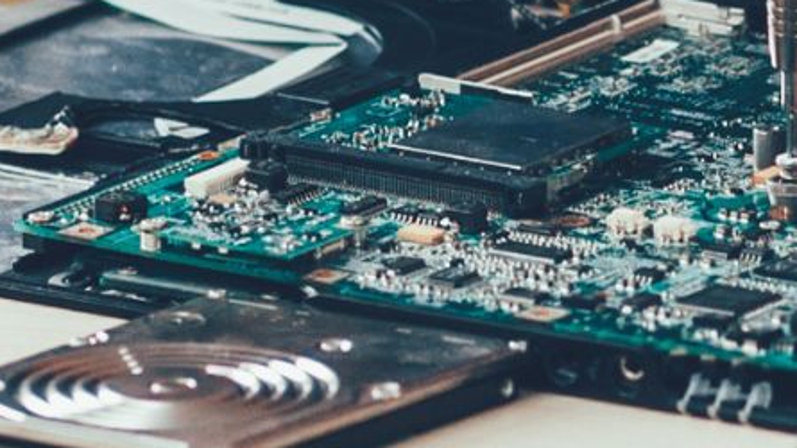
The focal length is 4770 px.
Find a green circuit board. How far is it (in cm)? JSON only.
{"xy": [620, 223], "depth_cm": 85.8}
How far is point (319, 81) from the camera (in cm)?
95.5
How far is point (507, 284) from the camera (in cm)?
84.1
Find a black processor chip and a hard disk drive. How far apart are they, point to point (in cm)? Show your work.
Black processor chip: pixel (516, 137), depth ~ 88.3 cm
Hard disk drive: pixel (208, 396), depth ~ 79.8 cm
Offset across the image ~ 6.6 cm
Depth offset = 88.3 - 79.8 = 8.5 cm
Total distance = sqrt(offset across the image**2 + depth offset**2) = sqrt(6.6**2 + 8.5**2) = 10.8 cm
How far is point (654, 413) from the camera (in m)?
0.82
